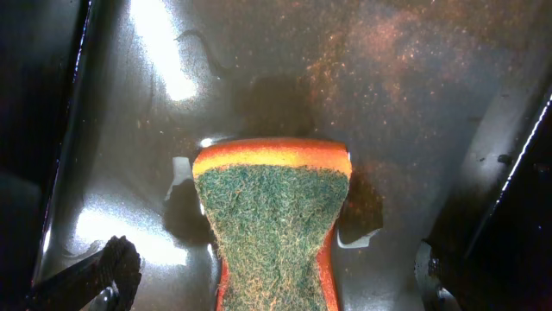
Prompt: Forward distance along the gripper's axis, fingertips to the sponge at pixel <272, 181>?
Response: Close to 0.008 m.

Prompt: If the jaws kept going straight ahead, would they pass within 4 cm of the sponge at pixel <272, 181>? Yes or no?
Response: yes

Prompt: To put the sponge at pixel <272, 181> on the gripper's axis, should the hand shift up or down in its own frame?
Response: You'd move up.

